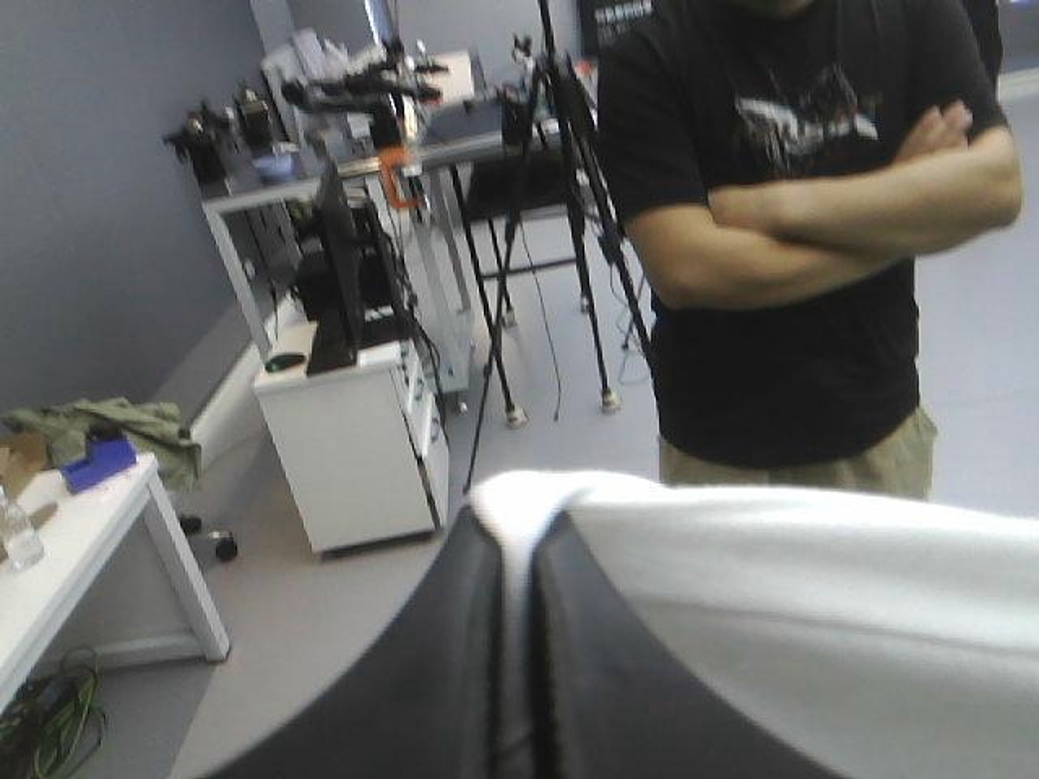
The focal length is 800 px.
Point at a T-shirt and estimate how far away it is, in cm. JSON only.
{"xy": [719, 96], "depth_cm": 80.2}
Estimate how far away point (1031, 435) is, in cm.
215.7
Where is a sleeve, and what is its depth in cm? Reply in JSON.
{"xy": [646, 154], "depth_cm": 80.7}
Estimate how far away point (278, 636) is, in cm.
220.5
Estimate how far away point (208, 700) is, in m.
2.07
